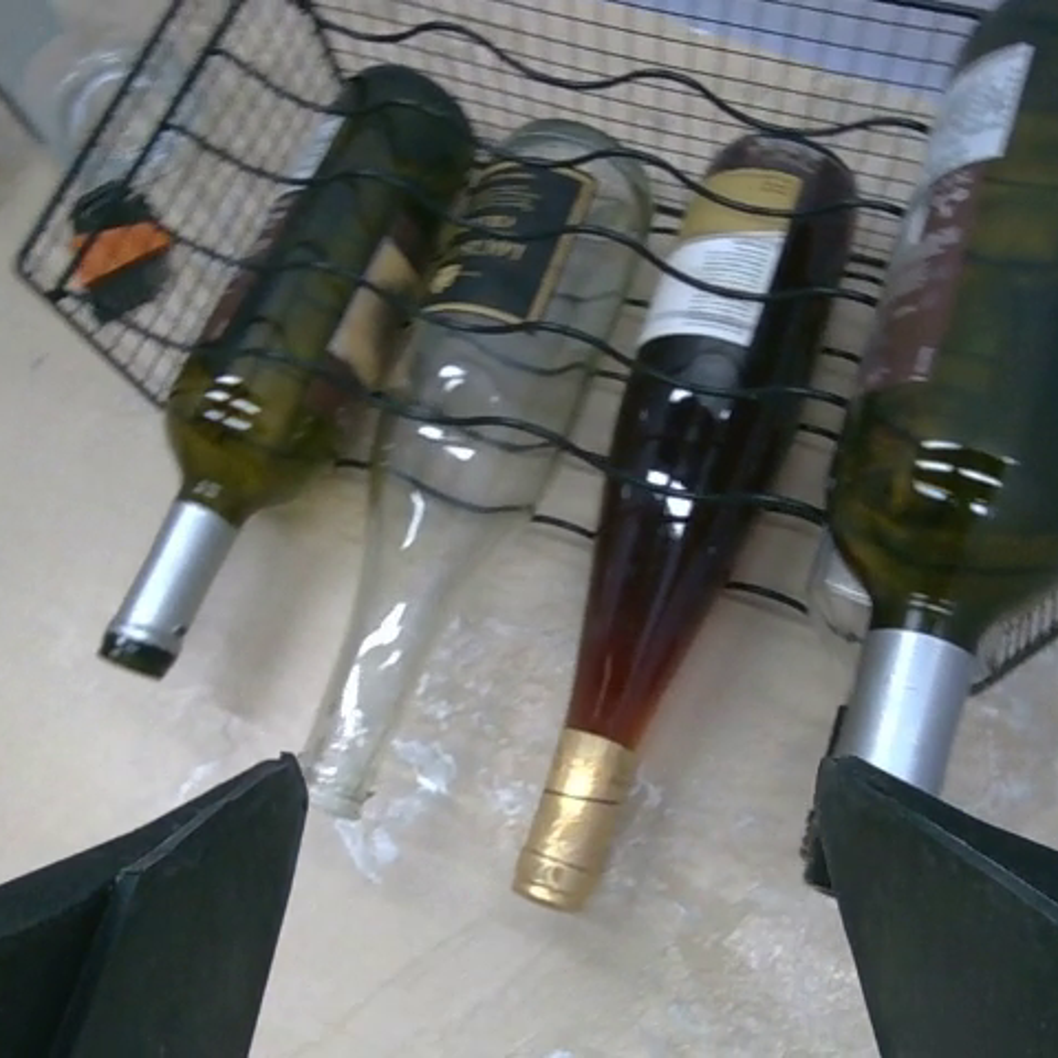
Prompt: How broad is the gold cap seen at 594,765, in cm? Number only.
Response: 2.9

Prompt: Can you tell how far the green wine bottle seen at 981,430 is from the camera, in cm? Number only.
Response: 24.9

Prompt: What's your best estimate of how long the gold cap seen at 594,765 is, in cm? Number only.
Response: 6.2

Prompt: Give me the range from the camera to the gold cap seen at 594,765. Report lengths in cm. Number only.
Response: 35.2

